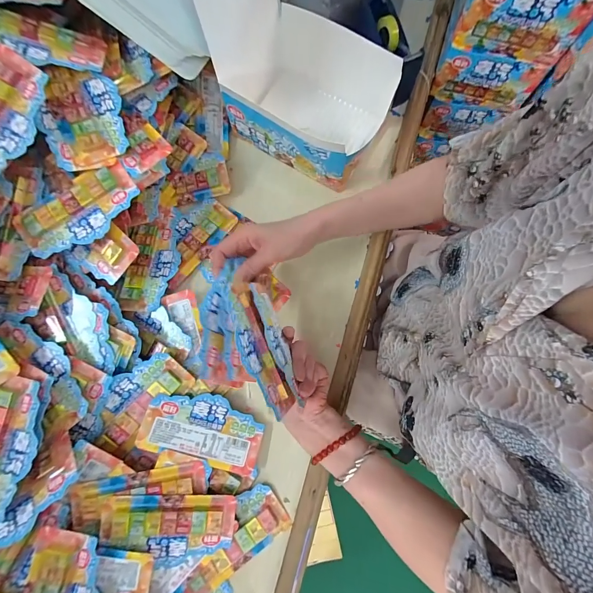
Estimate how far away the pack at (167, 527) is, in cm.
35.8
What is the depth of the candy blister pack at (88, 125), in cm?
37.3
